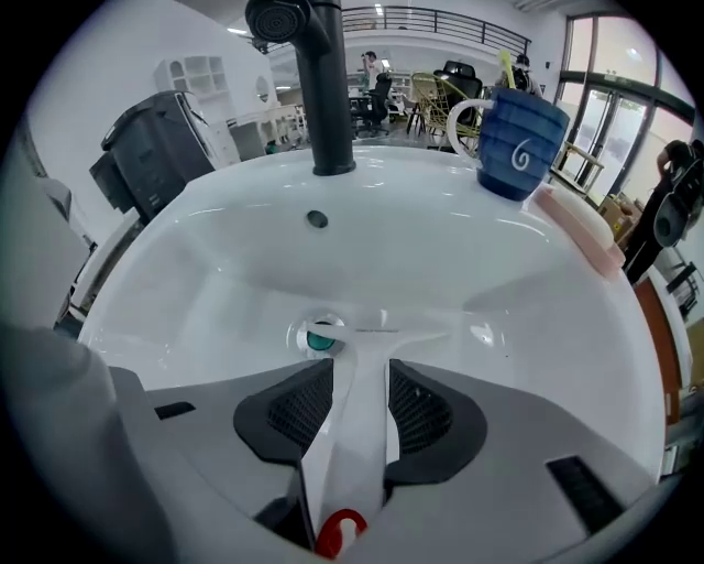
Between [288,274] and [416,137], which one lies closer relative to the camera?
[288,274]

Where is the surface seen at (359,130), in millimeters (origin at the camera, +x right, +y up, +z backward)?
(5, 2549, -2257)

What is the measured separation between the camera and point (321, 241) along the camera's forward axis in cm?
15.4

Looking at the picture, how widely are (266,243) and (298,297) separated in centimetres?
7.6

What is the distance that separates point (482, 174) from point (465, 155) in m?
0.045

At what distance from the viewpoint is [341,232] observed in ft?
0.476

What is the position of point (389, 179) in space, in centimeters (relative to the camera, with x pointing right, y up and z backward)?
(2.8, 9.2, -13.5)

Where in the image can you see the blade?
[385, 328]

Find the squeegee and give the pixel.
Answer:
(358,413)

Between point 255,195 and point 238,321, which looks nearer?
point 255,195

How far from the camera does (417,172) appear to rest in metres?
0.139

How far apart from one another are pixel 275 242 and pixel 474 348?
0.808ft

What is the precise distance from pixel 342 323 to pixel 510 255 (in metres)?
0.185

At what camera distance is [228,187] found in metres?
0.167

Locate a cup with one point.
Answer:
(516, 143)

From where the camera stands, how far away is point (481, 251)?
0.412ft

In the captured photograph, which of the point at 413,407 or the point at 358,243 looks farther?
the point at 358,243

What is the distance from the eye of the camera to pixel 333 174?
14.3 cm

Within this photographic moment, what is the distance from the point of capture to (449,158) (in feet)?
0.502

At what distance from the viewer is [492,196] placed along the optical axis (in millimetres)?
117
